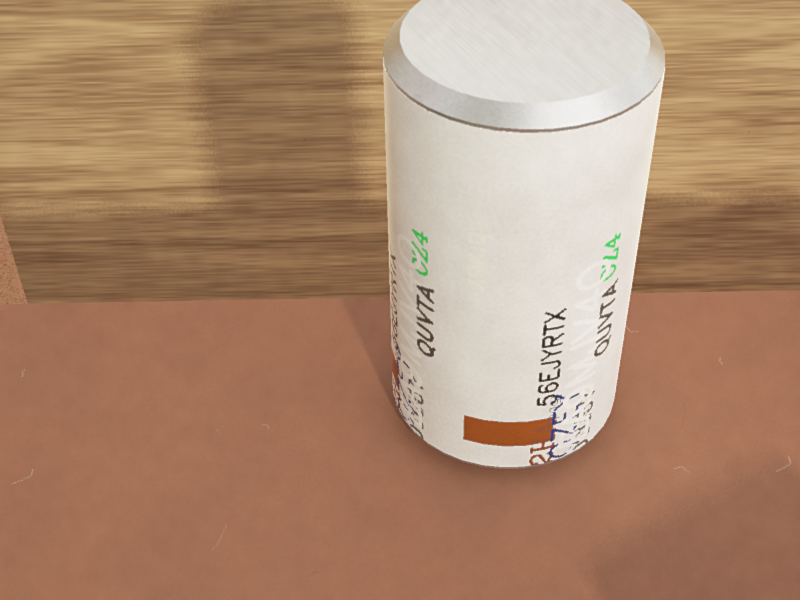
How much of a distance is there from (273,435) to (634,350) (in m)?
0.12

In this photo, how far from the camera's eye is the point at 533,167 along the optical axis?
26.4 cm

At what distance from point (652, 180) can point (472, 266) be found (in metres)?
0.42

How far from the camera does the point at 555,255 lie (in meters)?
0.28

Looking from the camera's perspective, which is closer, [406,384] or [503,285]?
[503,285]

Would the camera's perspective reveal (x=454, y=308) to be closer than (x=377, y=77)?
Yes

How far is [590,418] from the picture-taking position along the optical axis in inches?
13.12

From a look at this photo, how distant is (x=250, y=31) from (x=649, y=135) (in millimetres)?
377

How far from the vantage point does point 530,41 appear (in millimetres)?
276

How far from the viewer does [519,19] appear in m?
0.28

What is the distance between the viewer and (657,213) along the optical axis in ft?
2.29

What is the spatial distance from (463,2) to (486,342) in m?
0.08

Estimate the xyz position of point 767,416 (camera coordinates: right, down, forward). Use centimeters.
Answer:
(10.8, 3.4, 35.3)

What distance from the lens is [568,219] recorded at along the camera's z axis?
276 millimetres

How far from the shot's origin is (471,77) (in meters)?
0.27

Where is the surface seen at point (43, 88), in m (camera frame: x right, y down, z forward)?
(-0.190, -0.113, 0.639)

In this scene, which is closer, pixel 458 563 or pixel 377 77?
pixel 458 563

